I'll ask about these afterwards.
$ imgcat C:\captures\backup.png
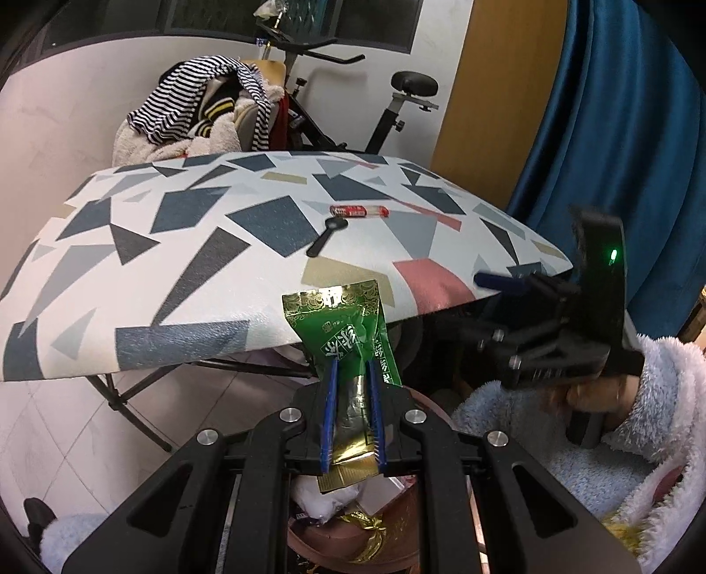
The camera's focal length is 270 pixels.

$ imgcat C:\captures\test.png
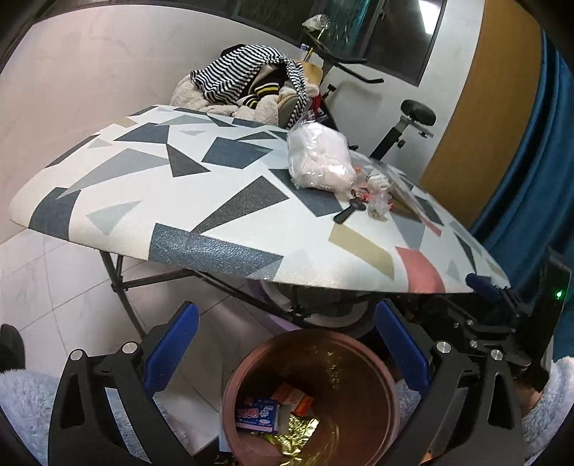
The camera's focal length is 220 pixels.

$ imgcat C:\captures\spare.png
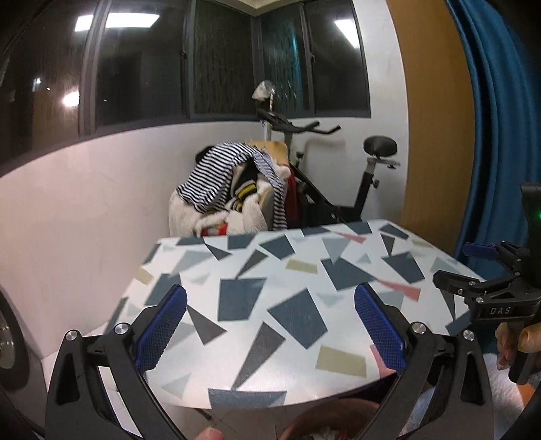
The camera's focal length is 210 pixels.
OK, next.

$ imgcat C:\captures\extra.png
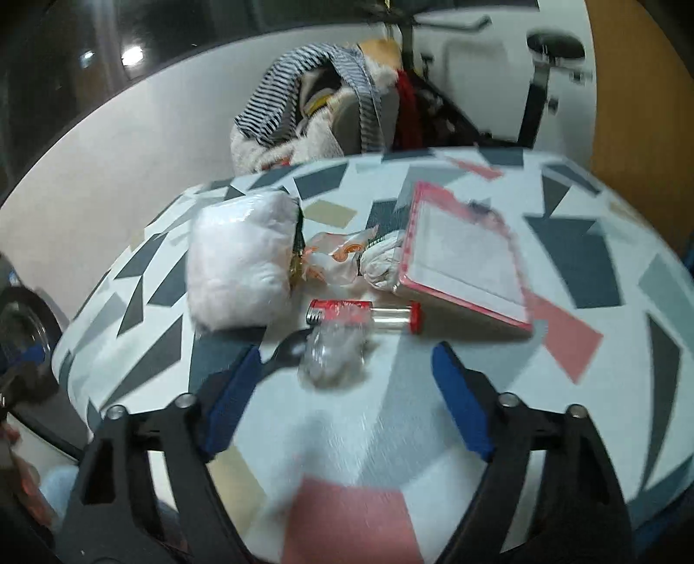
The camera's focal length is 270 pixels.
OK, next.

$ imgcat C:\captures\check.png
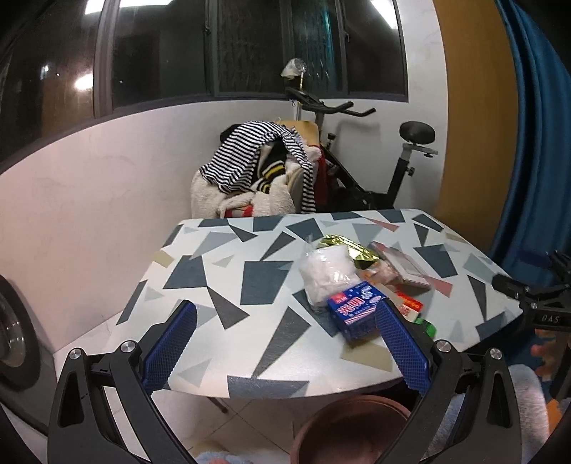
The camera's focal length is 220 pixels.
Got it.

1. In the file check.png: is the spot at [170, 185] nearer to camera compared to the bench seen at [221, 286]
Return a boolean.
False
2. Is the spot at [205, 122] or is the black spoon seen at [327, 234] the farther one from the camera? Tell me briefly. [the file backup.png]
I'd go with the spot at [205, 122].
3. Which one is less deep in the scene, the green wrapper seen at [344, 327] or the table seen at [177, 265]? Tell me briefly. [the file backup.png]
It's the green wrapper.
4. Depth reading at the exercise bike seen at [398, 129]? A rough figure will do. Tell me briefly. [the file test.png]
Looks like 95 cm.
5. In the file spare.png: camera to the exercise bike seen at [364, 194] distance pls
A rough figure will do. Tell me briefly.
112 cm, roughly.
